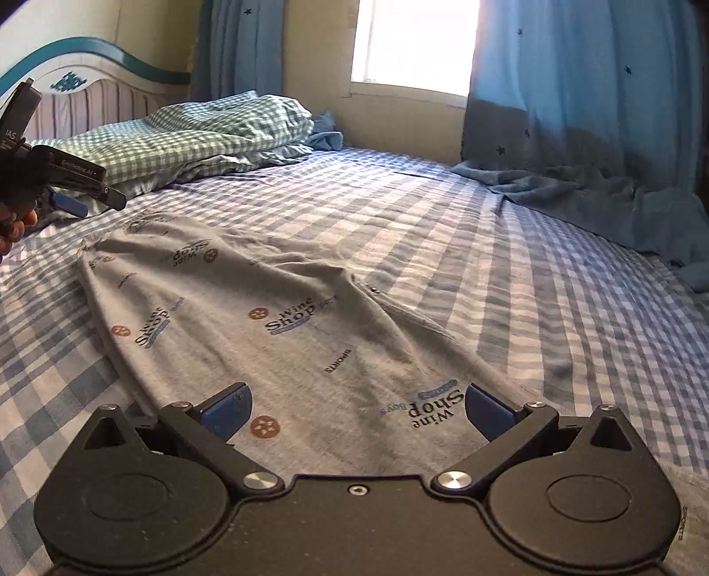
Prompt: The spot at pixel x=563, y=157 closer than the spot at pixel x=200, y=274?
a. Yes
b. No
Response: b. No

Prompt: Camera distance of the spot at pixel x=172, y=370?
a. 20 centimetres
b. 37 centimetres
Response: a. 20 centimetres

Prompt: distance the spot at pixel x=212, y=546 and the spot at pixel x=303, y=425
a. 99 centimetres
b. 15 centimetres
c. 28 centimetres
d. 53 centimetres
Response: b. 15 centimetres

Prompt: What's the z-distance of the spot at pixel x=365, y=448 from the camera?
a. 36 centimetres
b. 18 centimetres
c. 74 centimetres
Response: b. 18 centimetres

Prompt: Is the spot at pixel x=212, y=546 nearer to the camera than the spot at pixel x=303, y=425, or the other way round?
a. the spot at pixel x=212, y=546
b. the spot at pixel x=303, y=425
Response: a. the spot at pixel x=212, y=546

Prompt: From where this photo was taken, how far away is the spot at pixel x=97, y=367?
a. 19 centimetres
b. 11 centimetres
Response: a. 19 centimetres

